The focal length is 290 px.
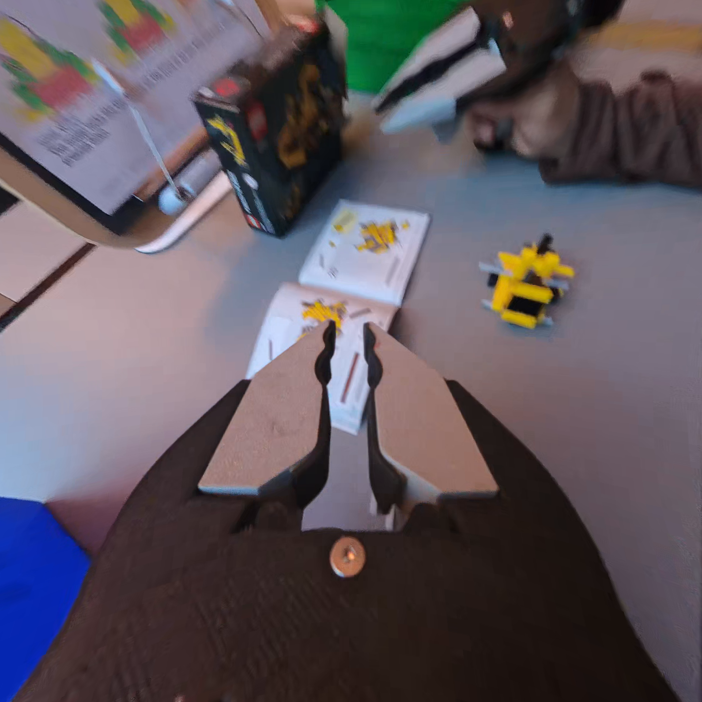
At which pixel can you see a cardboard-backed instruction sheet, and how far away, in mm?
(87, 106), 216 mm

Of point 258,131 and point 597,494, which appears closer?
point 597,494

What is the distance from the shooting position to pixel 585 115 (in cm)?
27.3

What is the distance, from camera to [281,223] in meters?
0.308

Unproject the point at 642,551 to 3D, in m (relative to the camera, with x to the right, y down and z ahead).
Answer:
(0.173, 0.119, 0.175)

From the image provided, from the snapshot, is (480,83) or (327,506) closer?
(327,506)

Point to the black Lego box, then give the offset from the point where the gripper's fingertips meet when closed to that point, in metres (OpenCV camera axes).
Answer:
(281,152), offset (-0.063, -0.166, 0.117)

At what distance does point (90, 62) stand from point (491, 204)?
358mm

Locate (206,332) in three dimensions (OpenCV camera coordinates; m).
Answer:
(-0.136, -0.017, 0.275)

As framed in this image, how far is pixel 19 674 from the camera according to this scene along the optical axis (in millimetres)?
112

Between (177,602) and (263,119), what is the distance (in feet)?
0.975

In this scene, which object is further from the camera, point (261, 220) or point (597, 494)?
point (261, 220)

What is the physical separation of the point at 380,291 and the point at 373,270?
2.6cm

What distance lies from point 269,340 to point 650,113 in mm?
395

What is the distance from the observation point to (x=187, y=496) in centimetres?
6.3

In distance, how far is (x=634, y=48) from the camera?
1.368 feet

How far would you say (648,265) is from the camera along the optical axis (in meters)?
0.262

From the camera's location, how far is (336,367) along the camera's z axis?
0.743 feet

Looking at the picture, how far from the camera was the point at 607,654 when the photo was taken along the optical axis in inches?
1.66

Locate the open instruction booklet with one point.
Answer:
(364, 262)

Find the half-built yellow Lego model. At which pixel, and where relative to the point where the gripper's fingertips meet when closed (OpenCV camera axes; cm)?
[526, 289], offset (13.1, -3.1, 6.7)

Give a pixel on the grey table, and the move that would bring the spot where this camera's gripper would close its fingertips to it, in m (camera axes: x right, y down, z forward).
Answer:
(532, 418), offset (0.133, 0.064, 0.063)
